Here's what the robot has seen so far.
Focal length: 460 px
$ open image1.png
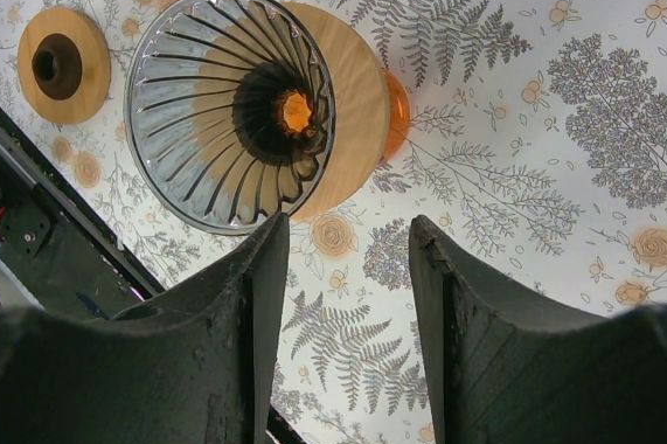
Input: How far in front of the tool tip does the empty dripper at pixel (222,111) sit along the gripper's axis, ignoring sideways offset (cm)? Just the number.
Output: 10.7
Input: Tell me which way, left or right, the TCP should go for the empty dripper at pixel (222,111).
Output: left
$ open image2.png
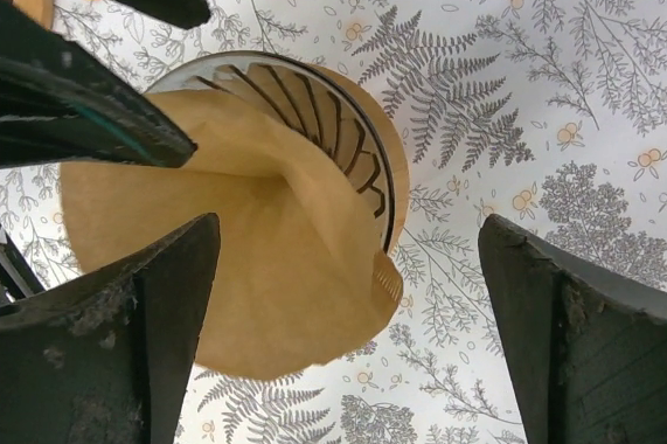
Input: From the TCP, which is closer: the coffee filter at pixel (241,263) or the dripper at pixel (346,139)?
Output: dripper
